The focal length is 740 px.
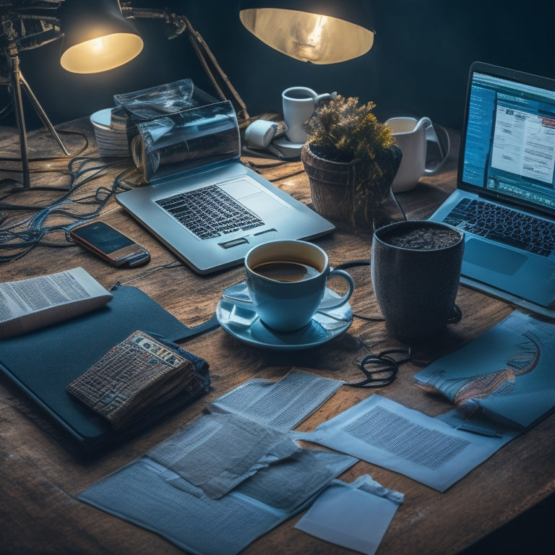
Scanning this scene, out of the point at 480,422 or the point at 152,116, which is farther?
the point at 152,116

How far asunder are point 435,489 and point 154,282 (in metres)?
0.66

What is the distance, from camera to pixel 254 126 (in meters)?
1.87

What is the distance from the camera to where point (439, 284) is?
1125mm

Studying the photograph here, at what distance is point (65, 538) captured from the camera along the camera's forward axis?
84cm

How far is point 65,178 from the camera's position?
5.72 ft

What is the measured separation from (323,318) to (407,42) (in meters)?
1.15

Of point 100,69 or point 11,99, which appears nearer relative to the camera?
point 100,69

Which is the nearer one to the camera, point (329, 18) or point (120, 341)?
point (120, 341)

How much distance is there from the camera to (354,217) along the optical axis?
152 centimetres

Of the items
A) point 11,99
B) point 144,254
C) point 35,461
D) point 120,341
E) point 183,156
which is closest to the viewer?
point 35,461

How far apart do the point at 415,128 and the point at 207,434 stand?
962mm

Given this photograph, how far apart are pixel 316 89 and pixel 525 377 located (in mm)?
1387

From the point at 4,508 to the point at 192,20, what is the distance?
1.66m

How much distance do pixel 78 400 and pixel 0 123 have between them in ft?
4.36

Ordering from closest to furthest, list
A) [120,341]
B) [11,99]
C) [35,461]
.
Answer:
[35,461] → [120,341] → [11,99]

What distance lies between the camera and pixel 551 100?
1.33 metres

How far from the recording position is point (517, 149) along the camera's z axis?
1.40 m

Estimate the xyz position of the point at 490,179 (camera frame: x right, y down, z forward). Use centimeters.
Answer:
(42, -19, 146)

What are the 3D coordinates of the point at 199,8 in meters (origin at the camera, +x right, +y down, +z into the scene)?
(-0.23, -0.79, 2.16)

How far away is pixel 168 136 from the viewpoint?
164cm

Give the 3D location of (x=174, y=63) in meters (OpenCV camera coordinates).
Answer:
(-0.31, -0.65, 2.23)

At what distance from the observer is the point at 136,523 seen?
33.7 inches
